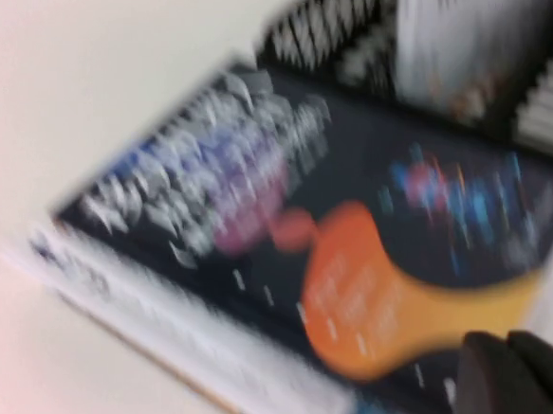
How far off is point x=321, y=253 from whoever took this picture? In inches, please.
11.7 in from the camera.

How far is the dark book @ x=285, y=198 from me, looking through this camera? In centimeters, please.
I'd say 32.3 cm.

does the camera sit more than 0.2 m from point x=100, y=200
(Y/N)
Y

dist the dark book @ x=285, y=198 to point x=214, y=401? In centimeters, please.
Approximately 13.1 cm.

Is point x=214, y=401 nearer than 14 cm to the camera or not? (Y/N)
N

